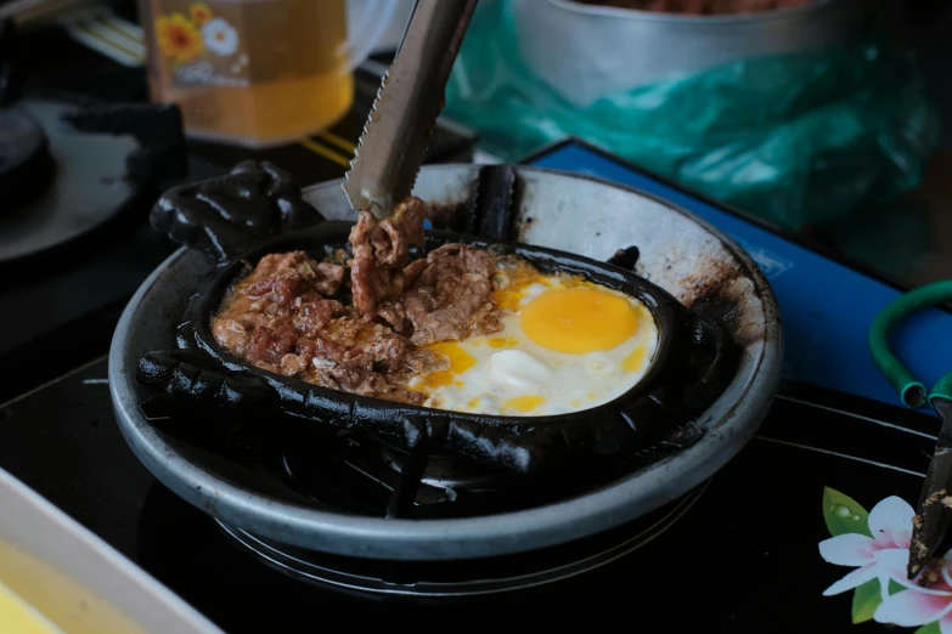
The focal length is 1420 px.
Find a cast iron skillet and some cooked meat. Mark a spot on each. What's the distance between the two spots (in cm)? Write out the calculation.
Cast iron skillet: at (413, 430), depth ≈ 57.5 cm
Cooked meat: at (377, 315), depth ≈ 65.9 cm
Gap in the image plane ≈ 5.1 cm
Depth gap = 65.9 − 57.5 = 8.4 cm
Total distance = √(gap in the image plane² + depth gap²) = √(5.1² + 8.4²) = 9.8 cm
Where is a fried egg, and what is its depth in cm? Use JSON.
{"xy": [547, 352], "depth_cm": 63.1}
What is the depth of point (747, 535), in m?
0.611
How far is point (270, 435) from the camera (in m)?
0.608
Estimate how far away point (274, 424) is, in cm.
60.3
